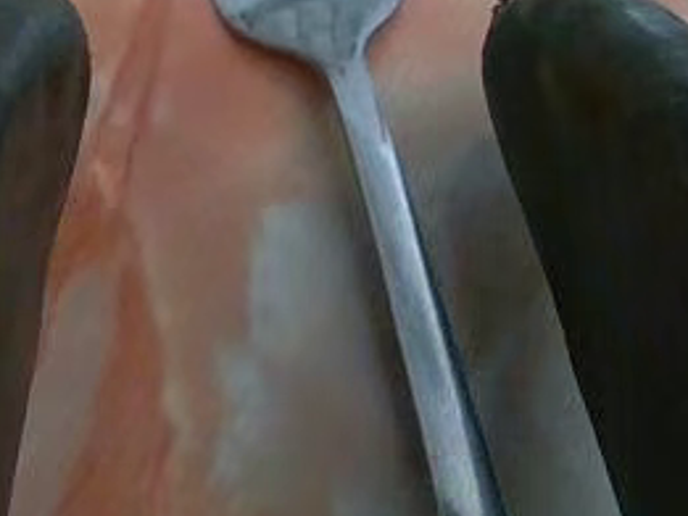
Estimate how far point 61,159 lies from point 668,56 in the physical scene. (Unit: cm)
5.0 cm
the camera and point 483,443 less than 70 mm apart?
nope
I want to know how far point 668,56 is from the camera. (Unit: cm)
7.6 cm
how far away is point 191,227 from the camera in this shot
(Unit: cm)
10.8 cm
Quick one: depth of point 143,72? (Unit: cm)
11.7 cm
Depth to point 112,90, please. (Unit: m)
0.116 m
